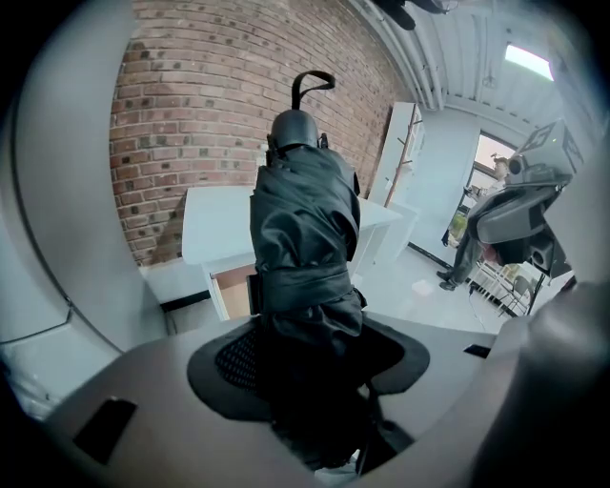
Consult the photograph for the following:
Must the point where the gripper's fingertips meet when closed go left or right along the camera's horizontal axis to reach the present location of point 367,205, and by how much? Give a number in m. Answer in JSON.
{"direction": "right", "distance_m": 0.396}

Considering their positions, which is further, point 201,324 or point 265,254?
point 201,324

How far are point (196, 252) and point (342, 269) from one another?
244 mm

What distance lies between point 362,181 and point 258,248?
1.729 metres

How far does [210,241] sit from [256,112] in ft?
2.394

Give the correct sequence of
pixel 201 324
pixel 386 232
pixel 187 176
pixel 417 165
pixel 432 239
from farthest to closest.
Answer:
pixel 432 239 > pixel 417 165 > pixel 386 232 > pixel 201 324 > pixel 187 176

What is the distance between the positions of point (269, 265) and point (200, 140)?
2.498ft

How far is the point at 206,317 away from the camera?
29.27 inches

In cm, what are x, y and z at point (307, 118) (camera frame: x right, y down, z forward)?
(0.0, -11.0, 10.4)

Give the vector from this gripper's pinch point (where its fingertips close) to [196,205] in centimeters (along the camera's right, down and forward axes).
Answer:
(-35.6, -17.2, 27.4)

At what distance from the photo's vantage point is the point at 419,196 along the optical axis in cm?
201.7

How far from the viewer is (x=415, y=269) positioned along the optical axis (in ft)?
5.675

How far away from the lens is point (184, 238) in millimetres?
233

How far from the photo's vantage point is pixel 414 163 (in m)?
1.607

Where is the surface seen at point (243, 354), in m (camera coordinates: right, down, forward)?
(-0.037, 0.065, 0.068)

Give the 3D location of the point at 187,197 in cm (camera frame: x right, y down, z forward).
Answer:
(-44.3, -16.7, 43.1)

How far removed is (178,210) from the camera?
0.554m

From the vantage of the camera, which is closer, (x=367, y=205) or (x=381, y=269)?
(x=367, y=205)

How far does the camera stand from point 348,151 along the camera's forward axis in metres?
1.127

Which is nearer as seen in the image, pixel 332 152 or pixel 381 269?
pixel 332 152

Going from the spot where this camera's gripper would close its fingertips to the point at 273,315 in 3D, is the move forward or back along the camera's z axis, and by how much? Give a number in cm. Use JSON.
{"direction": "back", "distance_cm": 3.1}

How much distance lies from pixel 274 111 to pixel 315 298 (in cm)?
92.7

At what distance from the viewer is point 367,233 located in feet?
2.653

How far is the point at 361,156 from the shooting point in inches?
50.65

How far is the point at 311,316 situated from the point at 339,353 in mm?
28

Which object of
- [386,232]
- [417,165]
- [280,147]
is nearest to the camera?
[280,147]

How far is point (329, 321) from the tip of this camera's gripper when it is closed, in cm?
3.5
